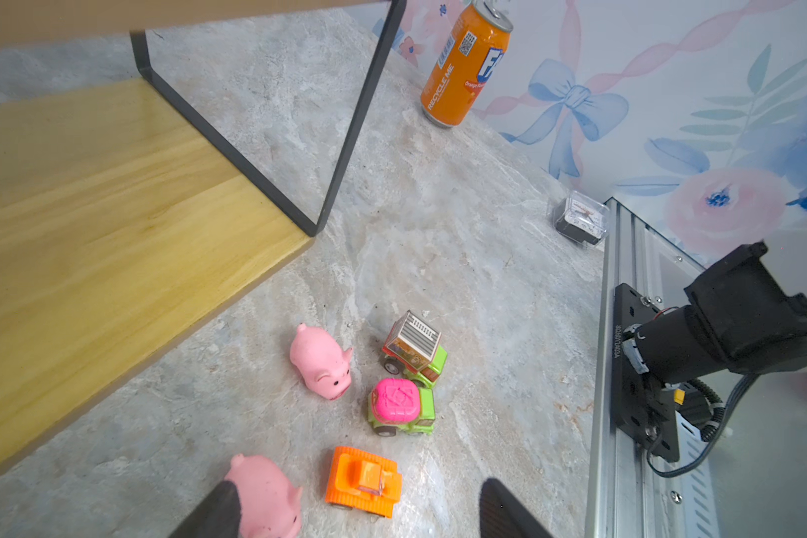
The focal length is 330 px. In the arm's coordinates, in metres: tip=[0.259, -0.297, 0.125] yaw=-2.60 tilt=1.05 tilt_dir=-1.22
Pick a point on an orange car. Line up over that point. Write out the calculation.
Orange car: pixel (365, 479)
Where the gripper would land: (297, 512)
Error right in the picture: about 0.034 m
Error up in the picture: about 0.014 m
Picture right, in the arm's axes = (cos(yaw), sin(yaw)) = (cos(-2.60), sin(-2.60)) = (-0.857, -0.516)
Picture up, in the arm's axes = (-sin(yaw), cos(yaw)) = (0.516, -0.857)
Move = error right * picture right + error up * picture up = 0.034 * (-0.857, -0.516) + 0.014 * (0.516, -0.857) = (-0.022, -0.030) m
New position = tip + move = (0.259, -0.297) + (-0.022, -0.030) = (0.237, -0.327) m
Length of the move = sqrt((-0.022)^2 + (-0.030)^2) = 0.037 m
Lined up before moving (within 0.02 m)? 0.037 >= 0.02, so no
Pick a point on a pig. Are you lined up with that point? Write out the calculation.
Pig: pixel (269, 526)
Where the gripper would land: (297, 512)
Error right in the picture: about -0.013 m
Error up in the picture: about -0.006 m
Picture right, in the arm's axes = (cos(yaw), sin(yaw)) = (cos(-2.60), sin(-2.60)) = (-0.857, -0.516)
Picture up, in the arm's axes = (-sin(yaw), cos(yaw)) = (0.516, -0.857)
Move = error right * picture right + error up * picture up = -0.013 * (-0.857, -0.516) + (-0.006) * (0.516, -0.857) = (0.008, 0.012) m
New position = tip + move = (0.259, -0.297) + (0.008, 0.012) = (0.267, -0.285) m
Length of the move = sqrt(0.008^2 + 0.012^2) = 0.014 m
Lined up (within 0.02 m)? 0.014 < 0.02, so yes
